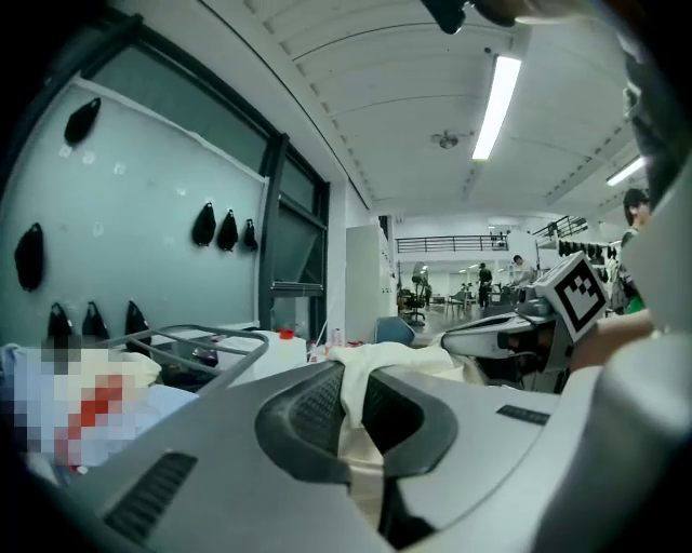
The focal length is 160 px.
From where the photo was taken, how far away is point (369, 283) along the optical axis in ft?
5.82

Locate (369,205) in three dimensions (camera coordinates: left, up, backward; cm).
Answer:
(-39.9, 139.7, -296.5)

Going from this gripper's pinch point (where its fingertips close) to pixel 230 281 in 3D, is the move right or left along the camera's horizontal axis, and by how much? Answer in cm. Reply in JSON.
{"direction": "left", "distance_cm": 80.8}

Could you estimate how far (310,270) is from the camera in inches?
79.21

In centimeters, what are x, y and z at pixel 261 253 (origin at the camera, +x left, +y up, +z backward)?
(66.6, 19.2, -115.2)

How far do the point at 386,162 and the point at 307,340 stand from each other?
104.18 inches

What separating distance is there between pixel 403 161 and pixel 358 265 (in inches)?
64.63

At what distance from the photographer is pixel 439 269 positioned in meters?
5.89

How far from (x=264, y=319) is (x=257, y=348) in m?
0.86

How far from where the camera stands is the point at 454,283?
560.3cm

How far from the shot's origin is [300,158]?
156.5 cm

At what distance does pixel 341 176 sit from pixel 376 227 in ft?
2.99

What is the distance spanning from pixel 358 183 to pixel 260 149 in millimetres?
1533

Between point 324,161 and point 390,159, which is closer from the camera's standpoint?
point 324,161

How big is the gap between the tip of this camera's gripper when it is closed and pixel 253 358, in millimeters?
339

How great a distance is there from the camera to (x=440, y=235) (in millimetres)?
5986

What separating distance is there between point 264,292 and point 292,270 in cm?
65.0

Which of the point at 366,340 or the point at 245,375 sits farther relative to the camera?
the point at 366,340

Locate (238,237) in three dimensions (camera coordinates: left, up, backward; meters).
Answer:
(0.783, 0.295, -1.016)

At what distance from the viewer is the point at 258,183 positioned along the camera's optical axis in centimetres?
114.5

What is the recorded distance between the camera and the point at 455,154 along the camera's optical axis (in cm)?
163.5

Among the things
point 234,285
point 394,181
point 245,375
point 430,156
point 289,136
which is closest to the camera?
point 245,375

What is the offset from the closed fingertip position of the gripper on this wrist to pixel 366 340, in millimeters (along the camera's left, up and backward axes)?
(-185, -634, -1609)

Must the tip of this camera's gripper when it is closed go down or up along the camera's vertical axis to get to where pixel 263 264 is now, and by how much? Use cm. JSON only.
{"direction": "up", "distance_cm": 16.0}

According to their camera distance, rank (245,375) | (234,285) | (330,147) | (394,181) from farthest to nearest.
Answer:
(394,181) > (330,147) > (234,285) > (245,375)

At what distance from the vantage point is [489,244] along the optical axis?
5.28 m
